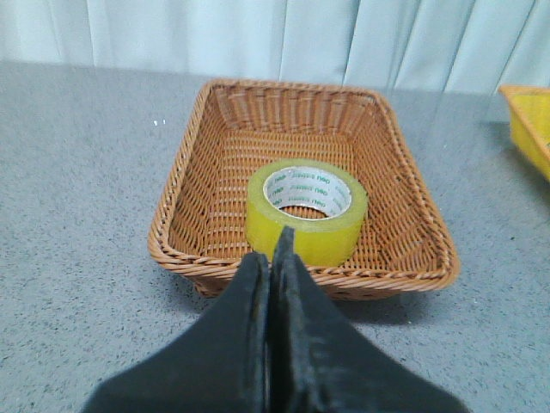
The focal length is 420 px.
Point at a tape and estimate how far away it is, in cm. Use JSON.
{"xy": [301, 182], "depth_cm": 42.4}
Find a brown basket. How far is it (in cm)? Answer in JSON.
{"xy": [247, 124], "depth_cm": 57.8}
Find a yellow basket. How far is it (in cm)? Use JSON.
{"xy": [528, 101], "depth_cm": 61.9}
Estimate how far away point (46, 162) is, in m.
0.496
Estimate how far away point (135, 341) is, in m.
0.322
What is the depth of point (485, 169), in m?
0.566
